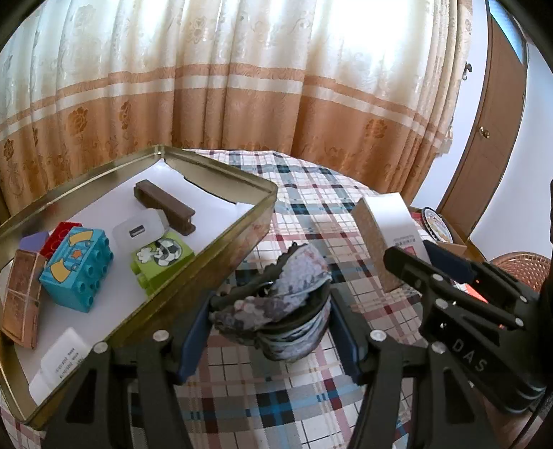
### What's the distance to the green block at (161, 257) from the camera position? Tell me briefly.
5 inches.

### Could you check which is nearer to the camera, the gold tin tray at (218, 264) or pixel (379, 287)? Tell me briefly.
Closer: the gold tin tray at (218, 264)

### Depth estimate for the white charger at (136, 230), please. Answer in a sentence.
It's 5 inches away.

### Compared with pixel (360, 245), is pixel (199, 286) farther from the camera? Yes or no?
No.

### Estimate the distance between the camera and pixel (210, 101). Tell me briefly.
18 inches, roughly.

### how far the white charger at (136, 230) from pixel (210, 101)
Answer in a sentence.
They're about 18 inches apart.

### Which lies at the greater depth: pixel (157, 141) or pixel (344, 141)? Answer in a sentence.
The farther one is pixel (344, 141).

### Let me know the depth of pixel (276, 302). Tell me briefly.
4 inches.

